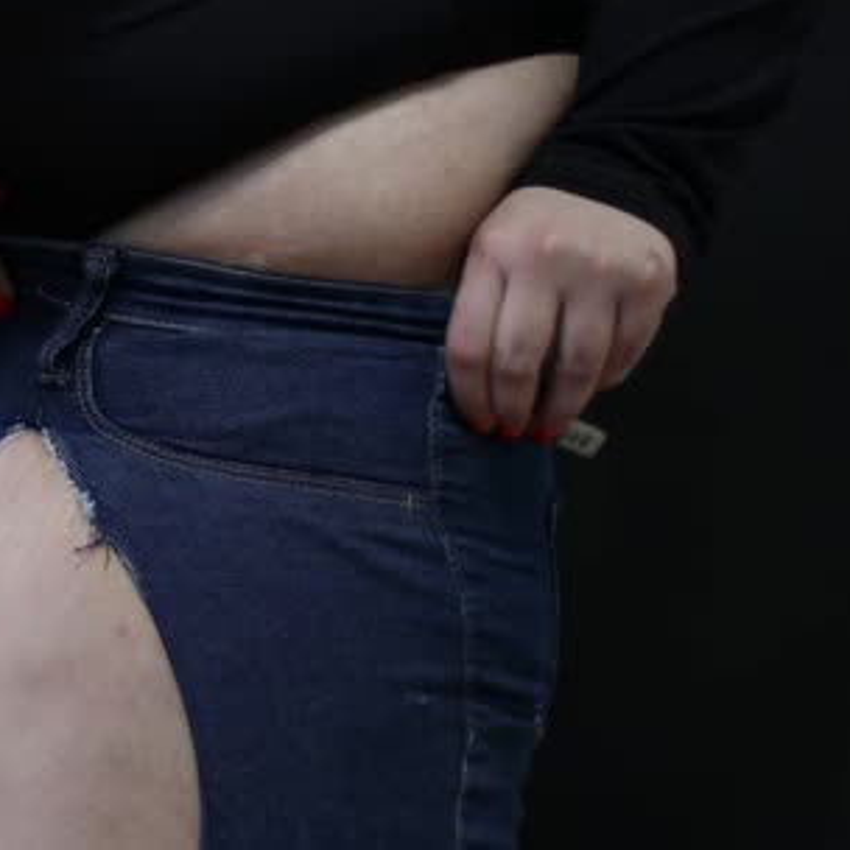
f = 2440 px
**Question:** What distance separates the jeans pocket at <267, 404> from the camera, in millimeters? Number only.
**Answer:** 1038

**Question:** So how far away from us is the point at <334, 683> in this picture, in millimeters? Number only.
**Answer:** 1021

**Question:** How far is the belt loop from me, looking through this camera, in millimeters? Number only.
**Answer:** 1060

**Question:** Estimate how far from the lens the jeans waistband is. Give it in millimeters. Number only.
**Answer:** 1053

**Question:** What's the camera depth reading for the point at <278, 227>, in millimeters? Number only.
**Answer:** 1063

